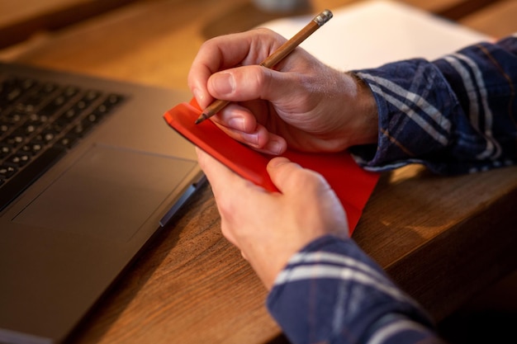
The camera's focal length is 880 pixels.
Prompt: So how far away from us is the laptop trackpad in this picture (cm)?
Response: 72.7 centimetres

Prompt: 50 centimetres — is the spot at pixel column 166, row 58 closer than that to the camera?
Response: No

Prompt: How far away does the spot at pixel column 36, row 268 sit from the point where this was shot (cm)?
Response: 65.5 centimetres

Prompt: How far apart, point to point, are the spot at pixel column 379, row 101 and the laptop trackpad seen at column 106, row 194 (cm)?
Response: 24.3 centimetres

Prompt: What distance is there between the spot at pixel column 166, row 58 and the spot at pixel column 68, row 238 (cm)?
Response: 39.9 centimetres

